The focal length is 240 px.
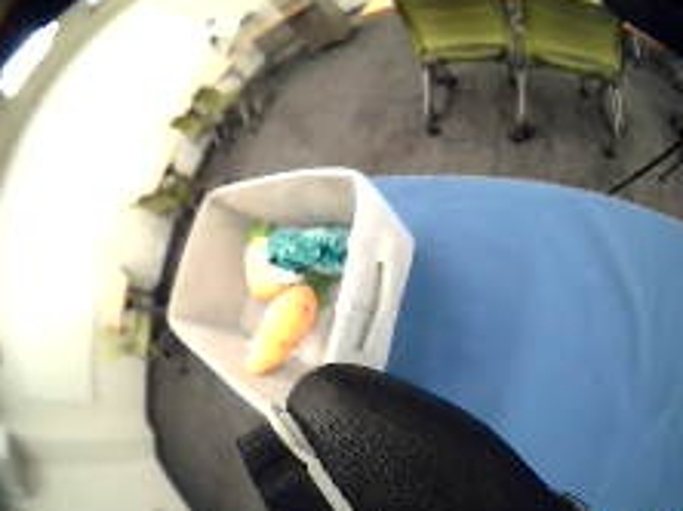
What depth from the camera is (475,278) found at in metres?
0.293

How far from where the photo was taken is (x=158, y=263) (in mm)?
2210

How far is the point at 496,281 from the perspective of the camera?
27.9 centimetres

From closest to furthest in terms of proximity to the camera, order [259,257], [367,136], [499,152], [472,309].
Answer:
[472,309]
[259,257]
[499,152]
[367,136]

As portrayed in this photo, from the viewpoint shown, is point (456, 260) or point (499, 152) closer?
point (456, 260)

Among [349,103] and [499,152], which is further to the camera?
[349,103]

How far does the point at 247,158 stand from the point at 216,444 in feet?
8.133

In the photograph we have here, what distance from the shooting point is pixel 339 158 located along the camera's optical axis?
1.462m

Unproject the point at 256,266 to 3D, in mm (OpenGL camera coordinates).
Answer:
(-142, -17, -388)

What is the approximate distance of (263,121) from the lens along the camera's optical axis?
2176mm

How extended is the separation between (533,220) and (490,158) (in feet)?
3.068

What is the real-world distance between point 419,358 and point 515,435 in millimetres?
170

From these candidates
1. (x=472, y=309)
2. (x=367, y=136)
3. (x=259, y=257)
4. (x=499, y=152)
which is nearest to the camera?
(x=472, y=309)

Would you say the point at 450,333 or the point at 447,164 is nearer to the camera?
the point at 450,333

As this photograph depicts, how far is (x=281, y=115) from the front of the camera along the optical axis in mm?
2028

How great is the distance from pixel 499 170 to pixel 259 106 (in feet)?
7.929

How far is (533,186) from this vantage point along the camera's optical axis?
283mm

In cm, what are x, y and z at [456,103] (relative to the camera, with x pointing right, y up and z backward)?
(66.1, 88.0, -115.8)

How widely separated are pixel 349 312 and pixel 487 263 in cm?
21.4

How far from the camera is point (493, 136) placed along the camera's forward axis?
3.286 ft

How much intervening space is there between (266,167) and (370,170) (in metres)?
0.984

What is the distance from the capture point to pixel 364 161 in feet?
4.442

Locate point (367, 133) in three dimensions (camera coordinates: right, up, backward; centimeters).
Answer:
(16.7, 76.8, -141.4)
